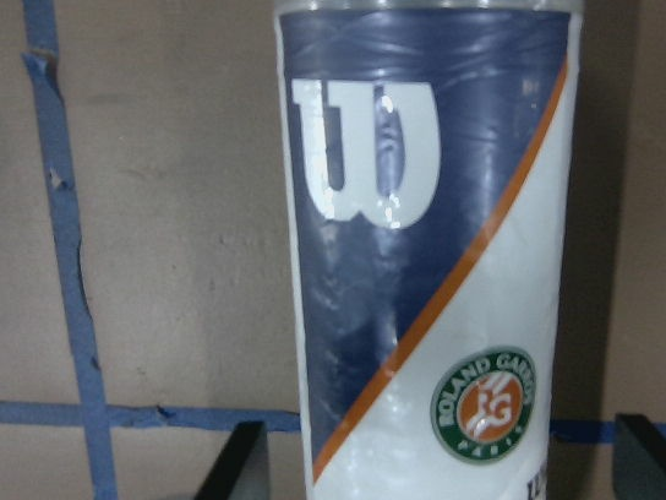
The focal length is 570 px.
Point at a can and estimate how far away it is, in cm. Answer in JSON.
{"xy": [429, 72], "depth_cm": 11.4}
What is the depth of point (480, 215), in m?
0.12
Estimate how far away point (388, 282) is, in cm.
12.6
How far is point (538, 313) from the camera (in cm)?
13.4
